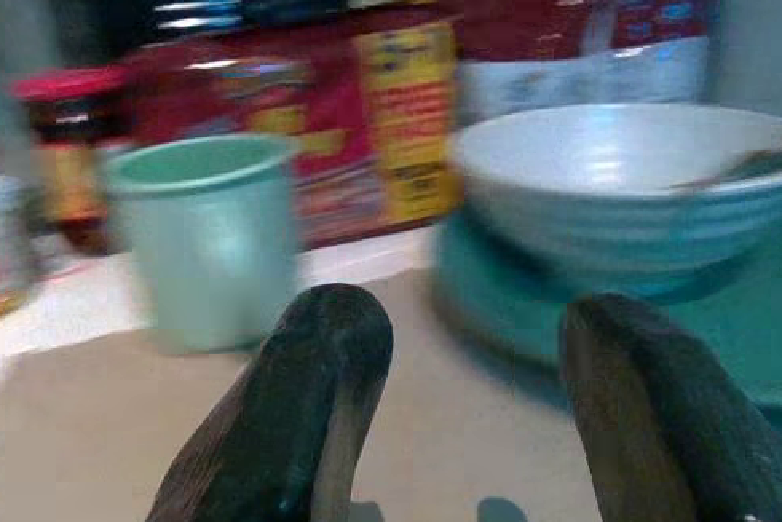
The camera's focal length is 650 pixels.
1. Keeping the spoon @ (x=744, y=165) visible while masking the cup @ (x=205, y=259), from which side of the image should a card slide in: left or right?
Left
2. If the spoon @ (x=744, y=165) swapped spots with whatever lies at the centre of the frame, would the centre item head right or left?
Right
